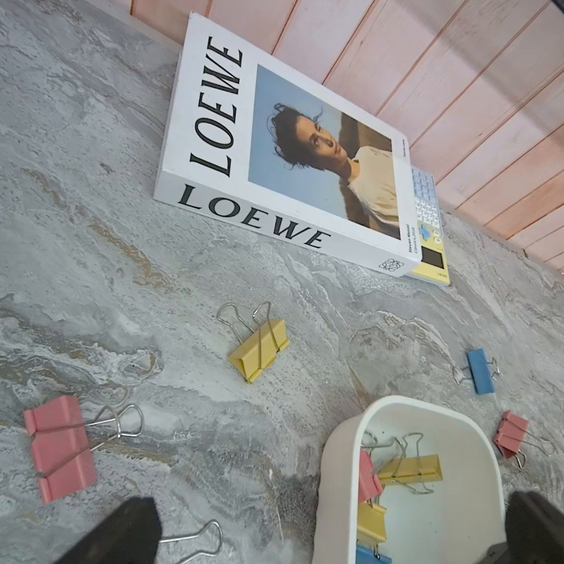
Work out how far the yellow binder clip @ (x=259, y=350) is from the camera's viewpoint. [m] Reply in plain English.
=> Looking through the camera, the yellow binder clip @ (x=259, y=350) is about 0.293m away.
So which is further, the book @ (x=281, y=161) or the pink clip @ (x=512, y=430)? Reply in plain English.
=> Of the book @ (x=281, y=161) and the pink clip @ (x=512, y=430), the camera is farther from the pink clip.
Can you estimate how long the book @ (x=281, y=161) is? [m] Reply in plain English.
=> The true length of the book @ (x=281, y=161), not its pixel size, is 0.263m.
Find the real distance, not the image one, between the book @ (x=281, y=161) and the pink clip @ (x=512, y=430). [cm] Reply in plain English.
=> Taking depth into account, the book @ (x=281, y=161) and the pink clip @ (x=512, y=430) are 38.4cm apart.
